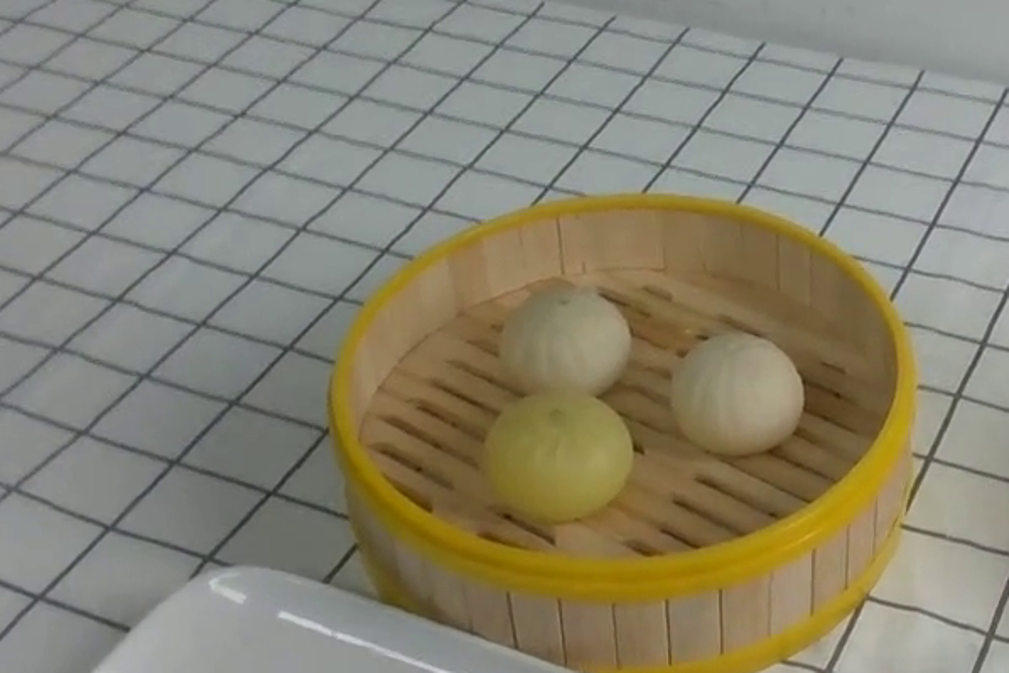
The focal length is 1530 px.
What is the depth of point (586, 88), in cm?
87.3
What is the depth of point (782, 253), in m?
0.651
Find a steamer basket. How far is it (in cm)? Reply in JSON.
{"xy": [667, 594], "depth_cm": 50.9}
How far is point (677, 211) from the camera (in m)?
0.666
